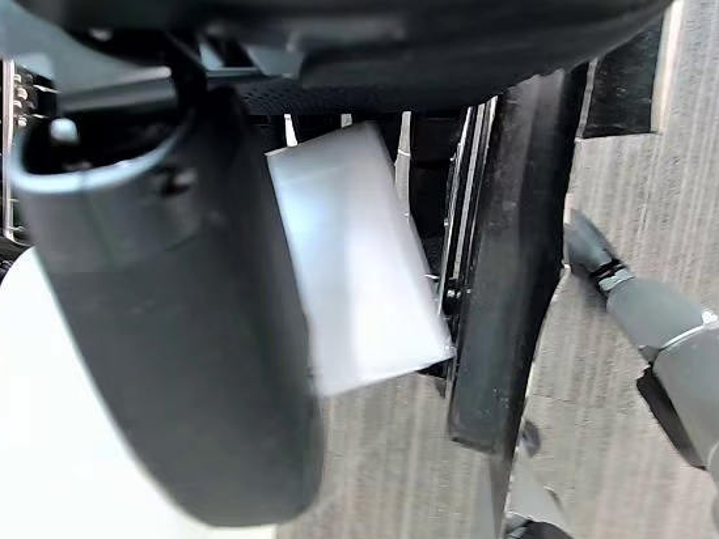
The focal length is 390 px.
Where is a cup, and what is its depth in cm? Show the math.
Location: (352, 257)
Edges: (316, 140), (388, 378)
Size in pixels = sqrt((388 - 316)^2 + (378 - 140)^2) = 249 px
Physical size: about 7.0 cm
Distance = focal length * physical size / size in pixels = 390 * 7.0 / 249 = 11.0 cm
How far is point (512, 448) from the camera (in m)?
0.123
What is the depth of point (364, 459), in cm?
79.1
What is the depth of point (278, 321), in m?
0.063
